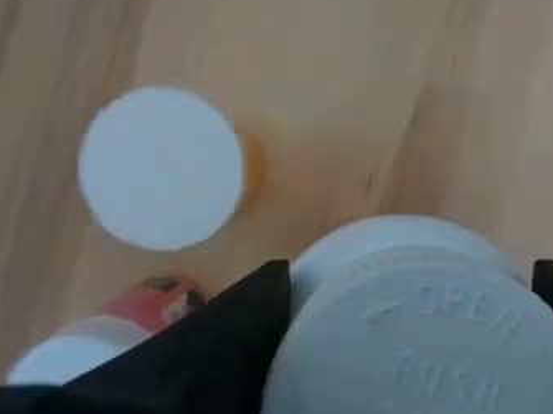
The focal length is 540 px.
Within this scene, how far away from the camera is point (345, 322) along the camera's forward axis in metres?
0.08

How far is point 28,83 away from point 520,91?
193 mm

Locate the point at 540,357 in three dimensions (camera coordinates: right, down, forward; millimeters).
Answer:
(38, 22, 71)

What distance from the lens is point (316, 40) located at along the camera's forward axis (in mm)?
210

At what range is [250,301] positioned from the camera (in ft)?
0.28

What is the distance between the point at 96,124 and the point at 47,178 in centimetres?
8.1

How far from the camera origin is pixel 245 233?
0.22 metres

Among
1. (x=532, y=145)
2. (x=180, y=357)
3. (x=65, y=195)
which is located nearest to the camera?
(x=180, y=357)

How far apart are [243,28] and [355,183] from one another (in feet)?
0.25

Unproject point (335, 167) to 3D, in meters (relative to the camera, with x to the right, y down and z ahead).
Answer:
(0.024, -0.016, 0.213)

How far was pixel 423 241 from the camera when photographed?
92 mm

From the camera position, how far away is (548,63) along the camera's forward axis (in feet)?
0.66

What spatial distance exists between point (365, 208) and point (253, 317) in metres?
0.14

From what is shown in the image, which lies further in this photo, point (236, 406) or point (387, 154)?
point (387, 154)

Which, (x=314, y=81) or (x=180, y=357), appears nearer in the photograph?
(x=180, y=357)

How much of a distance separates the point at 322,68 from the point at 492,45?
69 millimetres

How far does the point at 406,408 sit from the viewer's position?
7.4 centimetres

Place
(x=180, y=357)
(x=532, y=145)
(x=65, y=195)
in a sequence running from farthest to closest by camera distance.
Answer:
1. (x=65, y=195)
2. (x=532, y=145)
3. (x=180, y=357)

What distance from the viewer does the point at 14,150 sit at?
0.23m

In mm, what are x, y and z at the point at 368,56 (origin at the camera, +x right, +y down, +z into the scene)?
(37, -60, 208)

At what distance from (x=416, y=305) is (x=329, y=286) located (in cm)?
1.3

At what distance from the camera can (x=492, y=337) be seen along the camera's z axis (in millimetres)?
72
